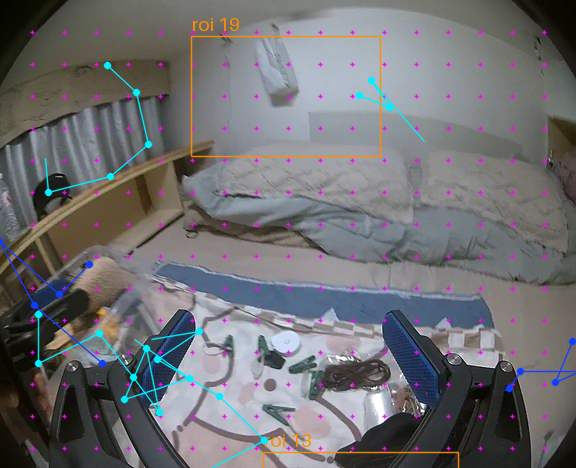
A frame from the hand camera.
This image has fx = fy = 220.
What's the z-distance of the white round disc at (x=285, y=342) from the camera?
38.6 centimeters
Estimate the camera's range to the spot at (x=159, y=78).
86.3 centimeters
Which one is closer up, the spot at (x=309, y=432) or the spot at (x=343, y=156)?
the spot at (x=309, y=432)
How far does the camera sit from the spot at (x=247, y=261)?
67.0 centimeters
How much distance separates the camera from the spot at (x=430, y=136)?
77.2 centimeters
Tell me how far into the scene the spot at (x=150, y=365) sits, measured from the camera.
6.5 centimeters
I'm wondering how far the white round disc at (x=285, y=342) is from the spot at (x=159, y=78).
149.5 centimeters
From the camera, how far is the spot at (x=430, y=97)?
66.9 centimeters
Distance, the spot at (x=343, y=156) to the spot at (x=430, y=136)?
50.2 centimeters
